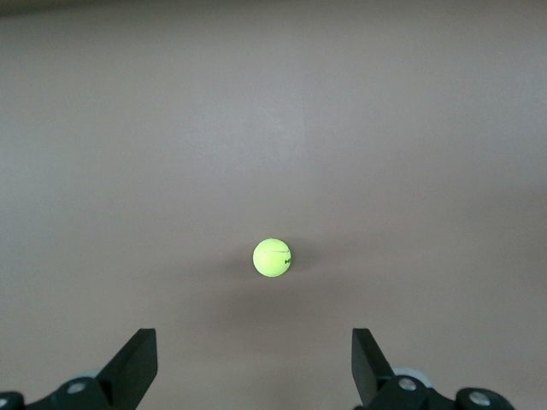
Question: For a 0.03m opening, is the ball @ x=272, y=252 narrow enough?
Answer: No

